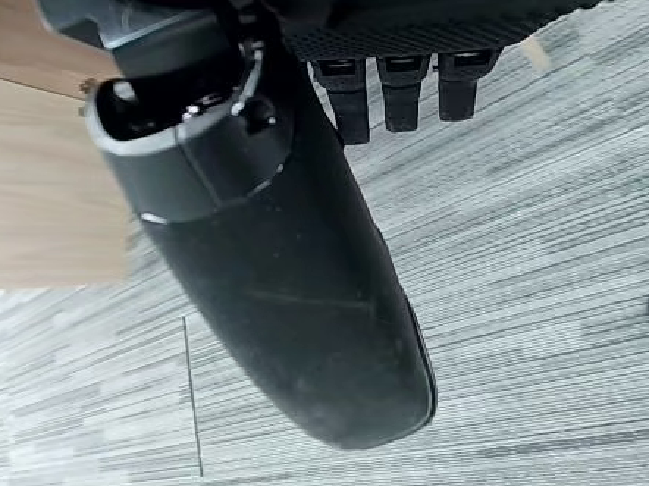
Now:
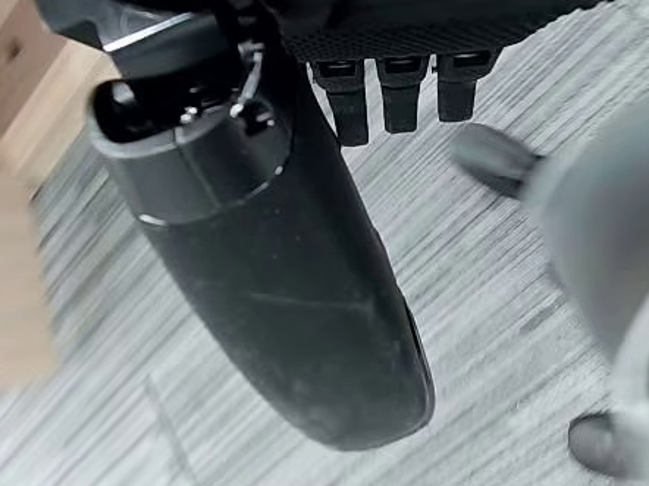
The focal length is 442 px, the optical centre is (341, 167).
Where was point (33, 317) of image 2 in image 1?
[114, 238]
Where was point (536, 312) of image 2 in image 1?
[489, 445]
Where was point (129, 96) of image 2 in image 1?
on the gripper
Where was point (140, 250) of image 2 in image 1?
hidden
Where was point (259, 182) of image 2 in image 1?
on the gripper
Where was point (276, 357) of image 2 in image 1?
on the gripper
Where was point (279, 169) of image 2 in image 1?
moved
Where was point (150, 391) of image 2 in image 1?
[182, 329]
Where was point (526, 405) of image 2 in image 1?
out of view
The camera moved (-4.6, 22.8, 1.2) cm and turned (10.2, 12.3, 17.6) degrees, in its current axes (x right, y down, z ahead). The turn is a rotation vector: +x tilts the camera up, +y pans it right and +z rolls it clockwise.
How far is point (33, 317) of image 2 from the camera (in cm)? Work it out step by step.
In image 1: (114, 238)
Lens distortion: small
Corrected for the turn = (114, 238) rotated by (-10.2, -12.3, -17.6) degrees = (12, 437)
Shift in y = 437 − 317 = 120 px
Pixels from centre = 437 − 167 = 270 px
Depth = (focal length × move down − pixels from centre × move ahead) ÷ shift = (442 × 22.8 − 270 × 1.2) ÷ 120 = (10077.6 − 324) ÷ 120 = 9753.6 ÷ 120 = 81.3 cm
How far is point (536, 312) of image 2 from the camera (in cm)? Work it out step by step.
In image 1: (489, 445)
Lens distortion: small
Corrected for the turn = (489, 445) rotated by (-10.2, -12.3, -17.6) degrees = (494, 493)
Shift in y = 493 − 312 = 181 px
Pixels from centre = 493 − 167 = 326 px
Depth = (focal length × move down − pixels from centre × move ahead) ÷ shift = (442 × 22.8 − 326 × 1.2) ÷ 181 = (10077.6 − 391.2) ÷ 181 = 9686.4 ÷ 181 = 53.5 cm
